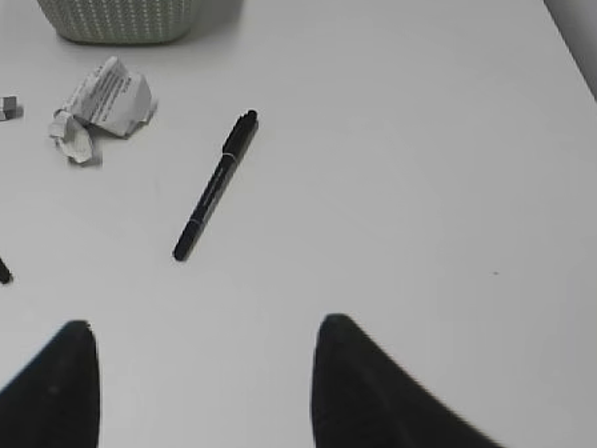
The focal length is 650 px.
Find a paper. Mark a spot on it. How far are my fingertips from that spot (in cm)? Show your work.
Where the fingertips would meet: at (208, 370), depth ~ 12.1 cm
Paper: at (112, 100), depth ~ 46.5 cm
Forward = object depth - fingertip depth = 46.5 - 12.1 = 34.4 cm
Right of the fingertips ~ -7.1 cm
Down from the fingertips ~ -12.0 cm
Straight-line distance = sqrt(forward**2 + right**2 + down**2) = sqrt(34.4**2 + (-7.1)**2 + (-12.0)**2) = 37.1 cm
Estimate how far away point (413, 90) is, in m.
0.497
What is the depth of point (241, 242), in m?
0.416
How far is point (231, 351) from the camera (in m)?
0.369
